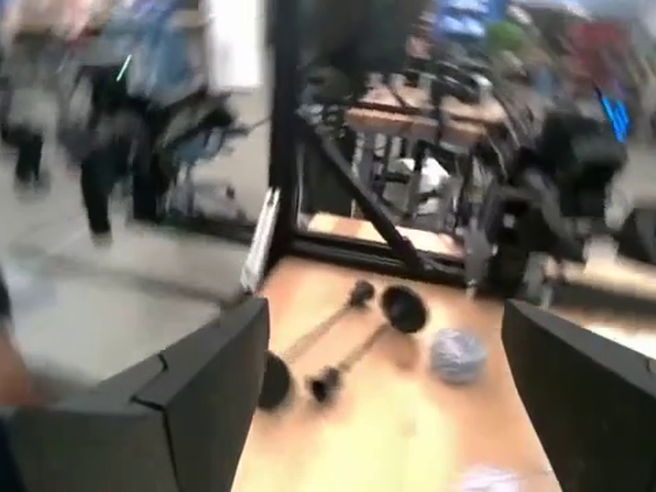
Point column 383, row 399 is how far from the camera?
That's 46.4 centimeters.

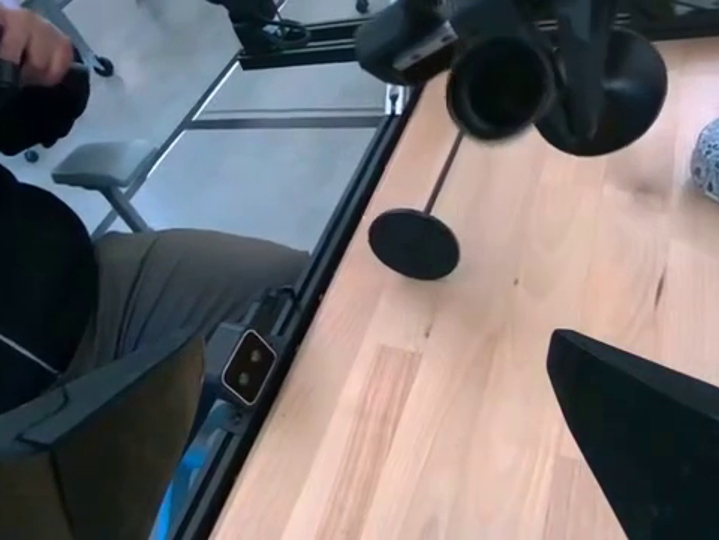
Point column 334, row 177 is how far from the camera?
That's 173.9 centimeters.

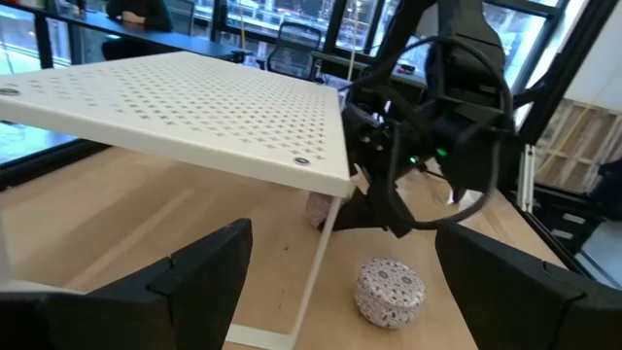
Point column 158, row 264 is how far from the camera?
That's 7.0 centimeters.

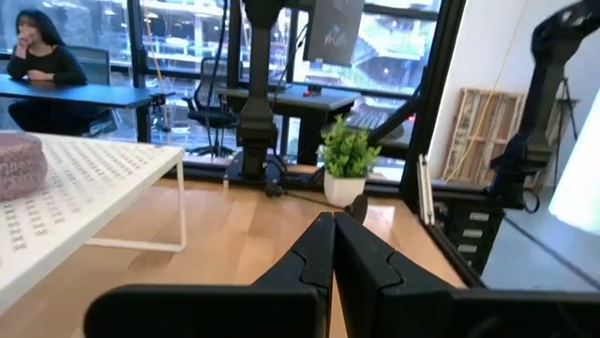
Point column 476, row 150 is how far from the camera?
That's 342.8 centimeters.

